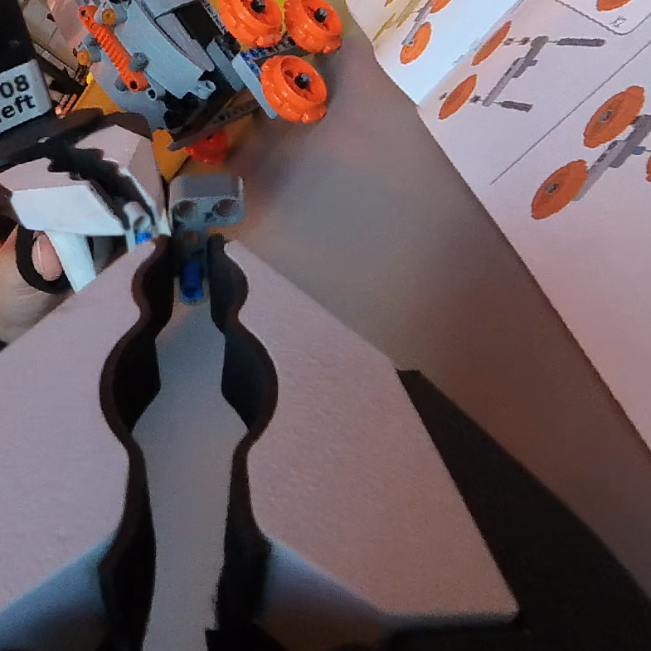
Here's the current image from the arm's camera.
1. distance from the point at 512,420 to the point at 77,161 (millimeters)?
215 mm
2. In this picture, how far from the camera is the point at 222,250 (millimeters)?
123 mm
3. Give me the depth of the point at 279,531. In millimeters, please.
73 mm
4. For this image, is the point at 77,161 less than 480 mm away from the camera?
yes
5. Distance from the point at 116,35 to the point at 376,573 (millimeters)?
345 mm
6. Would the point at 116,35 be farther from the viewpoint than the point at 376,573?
yes
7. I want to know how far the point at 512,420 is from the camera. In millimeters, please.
156 mm
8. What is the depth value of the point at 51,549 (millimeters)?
67 mm
